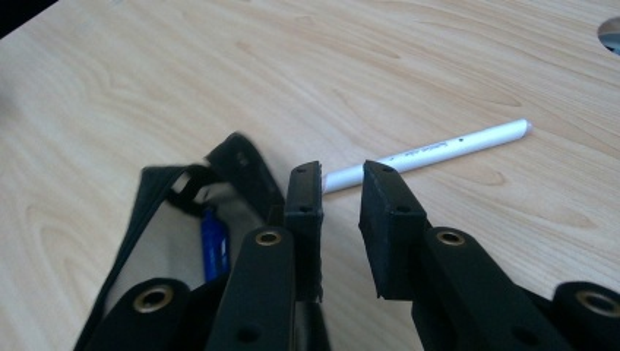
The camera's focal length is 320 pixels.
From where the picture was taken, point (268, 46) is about 296 mm away.
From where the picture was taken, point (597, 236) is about 180 mm away.
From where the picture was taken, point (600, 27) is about 250 mm away.
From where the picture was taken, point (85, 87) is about 310 mm away.
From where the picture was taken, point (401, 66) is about 260 mm away.
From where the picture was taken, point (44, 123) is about 294 mm away.
